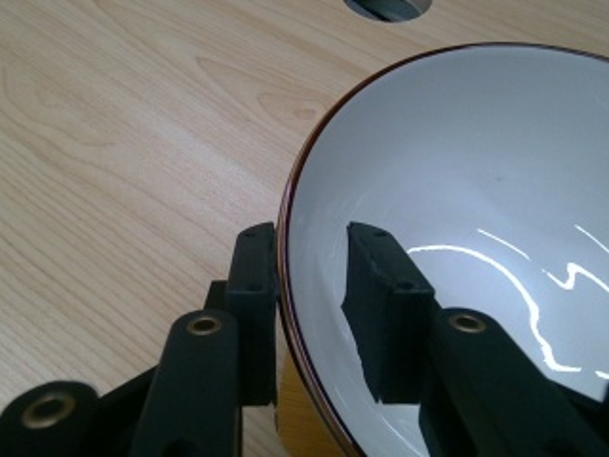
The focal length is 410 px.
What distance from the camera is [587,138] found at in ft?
0.423

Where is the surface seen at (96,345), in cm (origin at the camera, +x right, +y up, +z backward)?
(-7.0, -3.9, -13.3)

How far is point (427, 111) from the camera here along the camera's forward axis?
0.105 m

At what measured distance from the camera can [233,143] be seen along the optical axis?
0.175m

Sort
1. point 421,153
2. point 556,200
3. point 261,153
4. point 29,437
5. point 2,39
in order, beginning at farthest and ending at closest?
point 2,39 → point 261,153 → point 556,200 → point 421,153 → point 29,437

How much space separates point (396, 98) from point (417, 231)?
0.054m

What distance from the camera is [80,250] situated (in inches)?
5.83

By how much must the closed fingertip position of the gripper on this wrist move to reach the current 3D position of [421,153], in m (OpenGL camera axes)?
(0.030, 0.029, -0.004)

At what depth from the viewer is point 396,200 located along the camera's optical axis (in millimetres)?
125

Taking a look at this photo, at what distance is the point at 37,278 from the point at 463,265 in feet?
0.495

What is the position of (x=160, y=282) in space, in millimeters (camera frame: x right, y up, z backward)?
(-52, -19, -145)

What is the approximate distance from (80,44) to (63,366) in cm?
15.5

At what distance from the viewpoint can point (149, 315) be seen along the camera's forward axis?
0.140 metres

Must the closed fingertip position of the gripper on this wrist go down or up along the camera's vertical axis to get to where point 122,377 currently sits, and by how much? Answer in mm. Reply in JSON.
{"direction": "down", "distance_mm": 40}

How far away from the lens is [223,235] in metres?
0.155

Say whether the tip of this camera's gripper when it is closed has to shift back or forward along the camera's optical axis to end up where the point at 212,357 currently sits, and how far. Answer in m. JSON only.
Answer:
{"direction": "back", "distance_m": 0.053}

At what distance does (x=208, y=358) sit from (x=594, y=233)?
13.7 centimetres

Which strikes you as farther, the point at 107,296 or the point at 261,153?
the point at 261,153

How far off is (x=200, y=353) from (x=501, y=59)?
11.2cm

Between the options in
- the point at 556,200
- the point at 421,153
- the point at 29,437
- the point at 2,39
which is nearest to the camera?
the point at 29,437

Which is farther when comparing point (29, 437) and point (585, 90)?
point (585, 90)

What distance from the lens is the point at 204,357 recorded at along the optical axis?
60 millimetres

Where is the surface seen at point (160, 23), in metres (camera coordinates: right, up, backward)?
(-0.074, 0.105, -0.206)

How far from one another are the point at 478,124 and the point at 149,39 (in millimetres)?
164

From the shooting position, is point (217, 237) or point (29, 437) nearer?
point (29, 437)

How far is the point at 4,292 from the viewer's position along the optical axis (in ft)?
0.456

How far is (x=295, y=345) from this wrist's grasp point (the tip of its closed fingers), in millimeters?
51
